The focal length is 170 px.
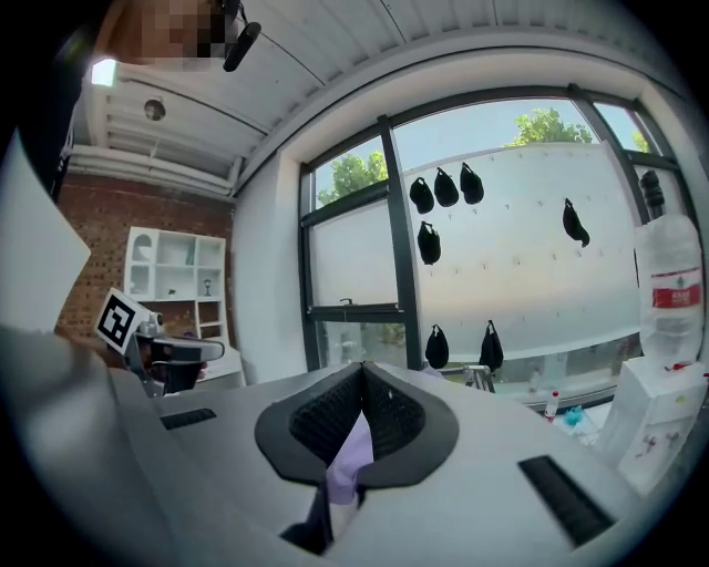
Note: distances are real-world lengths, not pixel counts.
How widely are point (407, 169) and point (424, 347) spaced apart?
1182 millimetres

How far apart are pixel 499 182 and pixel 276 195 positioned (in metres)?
1.628

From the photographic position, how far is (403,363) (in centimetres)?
103.1

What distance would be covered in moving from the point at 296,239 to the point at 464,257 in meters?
1.313

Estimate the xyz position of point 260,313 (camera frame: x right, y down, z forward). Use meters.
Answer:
(-0.896, 0.273, 1.315)

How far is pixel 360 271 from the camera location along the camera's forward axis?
3.862 feet

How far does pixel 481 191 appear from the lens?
77.9cm

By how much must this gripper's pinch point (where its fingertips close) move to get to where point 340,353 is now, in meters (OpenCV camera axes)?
(-0.183, 0.536, 1.208)

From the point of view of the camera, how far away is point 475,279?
826 millimetres

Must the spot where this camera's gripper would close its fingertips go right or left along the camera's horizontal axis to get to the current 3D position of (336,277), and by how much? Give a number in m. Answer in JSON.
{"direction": "left", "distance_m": 0.206}

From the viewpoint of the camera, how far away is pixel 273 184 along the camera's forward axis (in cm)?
129.3

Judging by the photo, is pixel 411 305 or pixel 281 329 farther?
pixel 281 329

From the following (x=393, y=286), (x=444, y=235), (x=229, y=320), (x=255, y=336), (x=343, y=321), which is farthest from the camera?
(x=229, y=320)

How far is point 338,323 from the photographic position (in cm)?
132.0

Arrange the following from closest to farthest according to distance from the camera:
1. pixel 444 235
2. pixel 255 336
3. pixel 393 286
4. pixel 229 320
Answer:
pixel 444 235
pixel 393 286
pixel 255 336
pixel 229 320

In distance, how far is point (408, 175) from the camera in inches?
39.90

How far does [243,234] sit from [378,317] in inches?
67.52

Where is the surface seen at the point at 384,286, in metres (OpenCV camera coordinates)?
(0.139, 0.023, 1.078)

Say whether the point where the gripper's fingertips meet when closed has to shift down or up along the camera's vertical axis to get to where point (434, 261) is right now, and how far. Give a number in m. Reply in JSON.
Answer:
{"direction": "up", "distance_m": 0.176}

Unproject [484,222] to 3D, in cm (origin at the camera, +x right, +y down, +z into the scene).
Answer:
(68.0, -34.2, 79.2)

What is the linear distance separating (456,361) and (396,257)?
71.9cm

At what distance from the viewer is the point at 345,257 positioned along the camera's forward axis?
1.250m

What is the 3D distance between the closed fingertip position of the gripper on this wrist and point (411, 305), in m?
0.856

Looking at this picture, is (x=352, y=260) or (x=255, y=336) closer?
(x=352, y=260)

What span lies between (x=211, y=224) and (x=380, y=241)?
2103mm

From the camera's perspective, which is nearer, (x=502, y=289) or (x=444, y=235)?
(x=502, y=289)

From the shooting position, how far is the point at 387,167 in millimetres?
994
